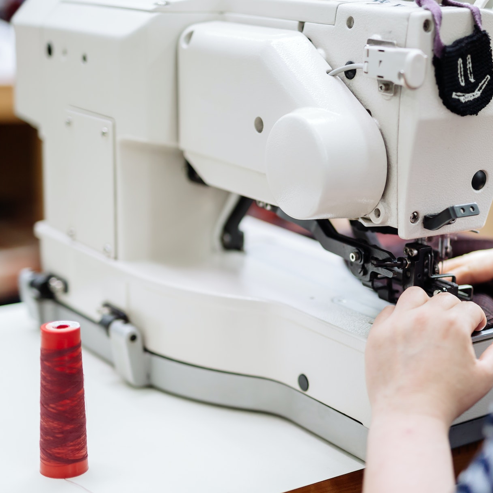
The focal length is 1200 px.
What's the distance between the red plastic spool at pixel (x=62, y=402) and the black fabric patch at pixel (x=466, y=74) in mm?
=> 445
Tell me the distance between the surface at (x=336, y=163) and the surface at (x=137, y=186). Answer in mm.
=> 314
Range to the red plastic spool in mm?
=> 1030
